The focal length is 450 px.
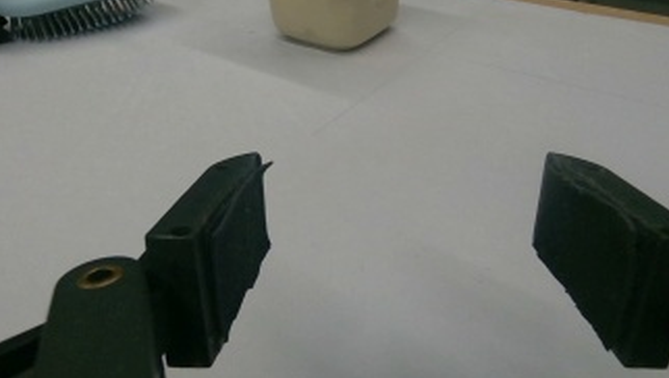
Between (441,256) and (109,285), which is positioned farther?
(441,256)

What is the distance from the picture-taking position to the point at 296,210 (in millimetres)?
199

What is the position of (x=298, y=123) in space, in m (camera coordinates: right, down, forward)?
(-0.020, -0.037, 0.254)

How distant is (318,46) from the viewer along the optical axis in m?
0.336

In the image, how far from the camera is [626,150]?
0.221 m

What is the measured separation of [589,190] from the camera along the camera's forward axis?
0.080 metres

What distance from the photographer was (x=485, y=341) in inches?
5.77

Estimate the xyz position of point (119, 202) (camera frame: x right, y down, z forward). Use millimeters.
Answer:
(-96, 6, 209)

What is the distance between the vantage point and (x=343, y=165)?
22.3 cm

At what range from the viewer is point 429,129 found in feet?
0.798

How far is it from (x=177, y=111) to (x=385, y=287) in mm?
173

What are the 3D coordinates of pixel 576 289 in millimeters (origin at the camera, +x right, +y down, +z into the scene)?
(47, 20, 85)

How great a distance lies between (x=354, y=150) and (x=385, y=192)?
36 mm

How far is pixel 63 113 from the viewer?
0.273m

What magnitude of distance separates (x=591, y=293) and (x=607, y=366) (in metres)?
0.077

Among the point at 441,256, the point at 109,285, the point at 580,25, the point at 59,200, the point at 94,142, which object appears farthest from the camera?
the point at 580,25

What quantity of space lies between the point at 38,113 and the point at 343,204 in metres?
0.200

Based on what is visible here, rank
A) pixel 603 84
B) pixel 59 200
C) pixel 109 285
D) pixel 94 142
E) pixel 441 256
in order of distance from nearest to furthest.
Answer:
pixel 109 285, pixel 441 256, pixel 59 200, pixel 94 142, pixel 603 84

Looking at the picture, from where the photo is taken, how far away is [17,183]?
22.3 centimetres

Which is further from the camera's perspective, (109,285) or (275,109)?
(275,109)

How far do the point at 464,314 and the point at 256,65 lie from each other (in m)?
0.228

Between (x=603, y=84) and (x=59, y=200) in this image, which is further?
(x=603, y=84)

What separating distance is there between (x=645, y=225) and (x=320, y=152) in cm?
17.5
